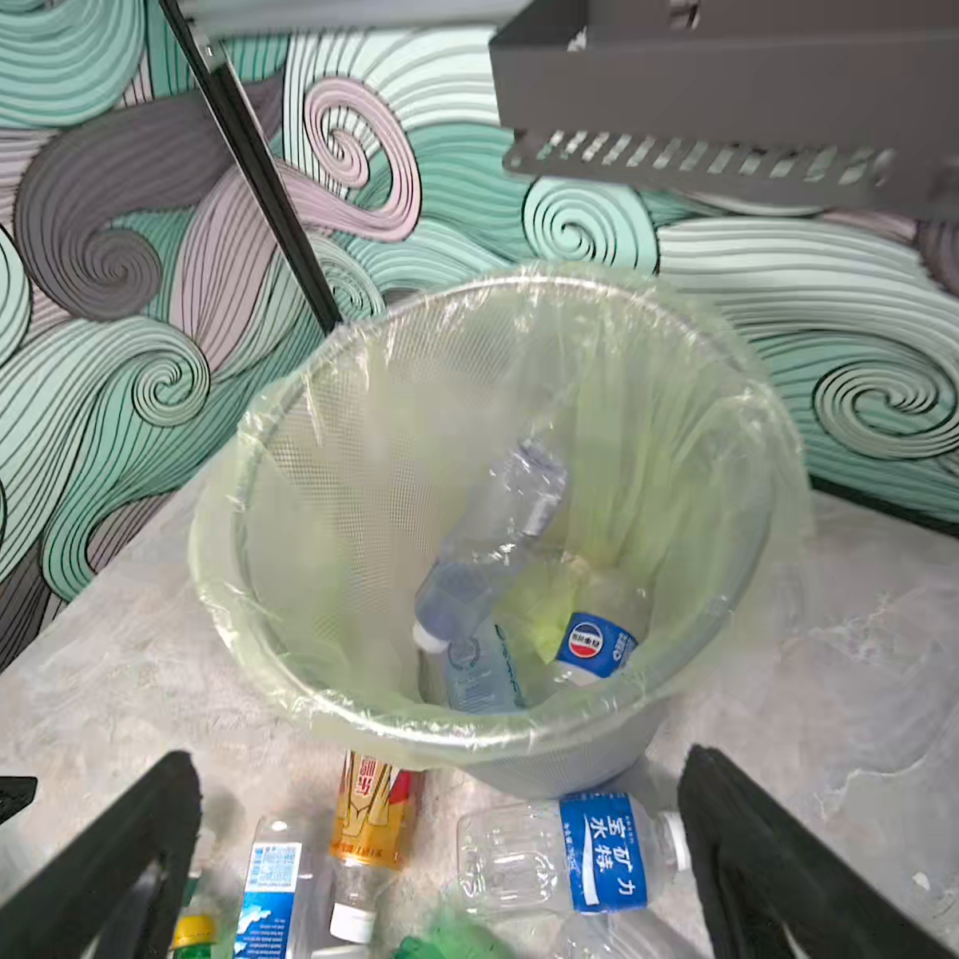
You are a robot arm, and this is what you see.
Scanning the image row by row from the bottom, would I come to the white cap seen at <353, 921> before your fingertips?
Yes.

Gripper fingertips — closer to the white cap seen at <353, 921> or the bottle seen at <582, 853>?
Looks like the bottle.

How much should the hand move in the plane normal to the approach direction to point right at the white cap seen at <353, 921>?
You'd move 0.055 m to the left and 0.340 m down.

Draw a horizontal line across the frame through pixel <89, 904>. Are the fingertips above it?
Yes.

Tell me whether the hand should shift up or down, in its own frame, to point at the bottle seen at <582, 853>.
In the gripper frame, the vertical direction toward the bottle seen at <582, 853> is down.

